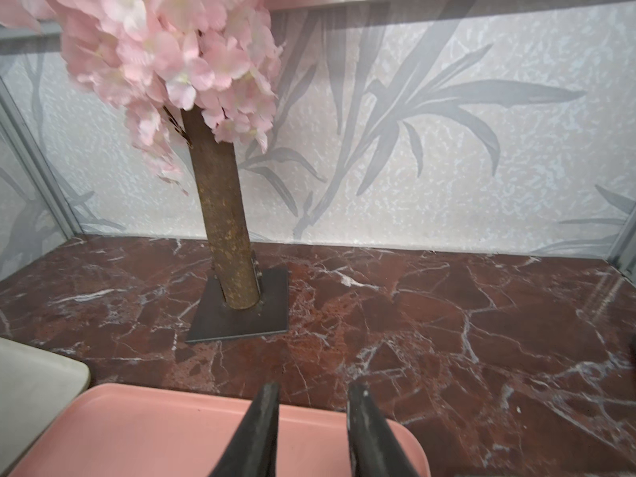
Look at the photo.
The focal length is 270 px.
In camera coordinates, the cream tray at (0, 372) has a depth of 33.6 cm.
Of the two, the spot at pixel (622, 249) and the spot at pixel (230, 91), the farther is the spot at pixel (622, 249).
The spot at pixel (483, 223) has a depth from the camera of 52.2 cm.
